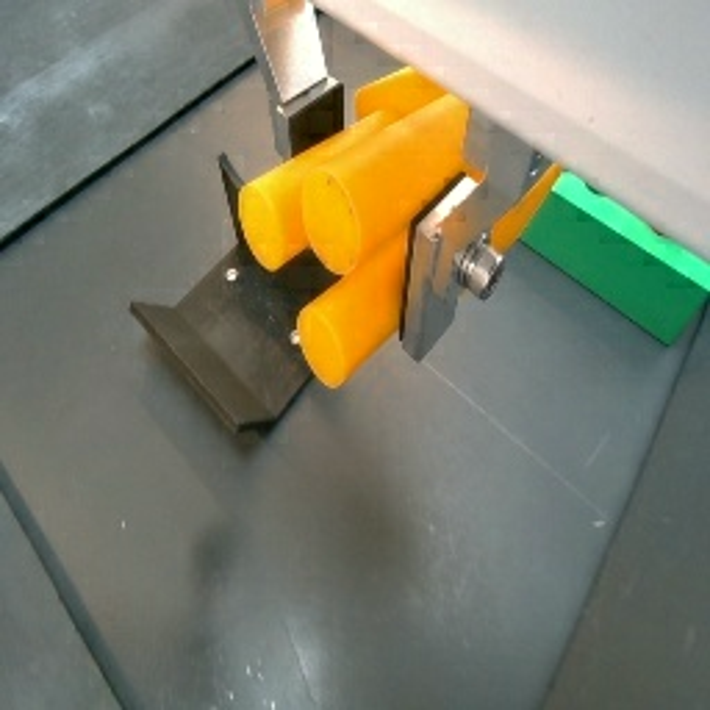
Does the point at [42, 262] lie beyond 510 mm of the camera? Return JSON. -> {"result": false}
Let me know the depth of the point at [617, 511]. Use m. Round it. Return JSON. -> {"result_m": 0.28}
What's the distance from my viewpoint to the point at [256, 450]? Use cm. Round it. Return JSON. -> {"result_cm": 30}
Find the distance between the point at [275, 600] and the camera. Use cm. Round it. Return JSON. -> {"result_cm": 26}
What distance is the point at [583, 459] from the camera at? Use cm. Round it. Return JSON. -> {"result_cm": 29}
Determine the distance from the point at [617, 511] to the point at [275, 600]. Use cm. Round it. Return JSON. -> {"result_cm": 22}
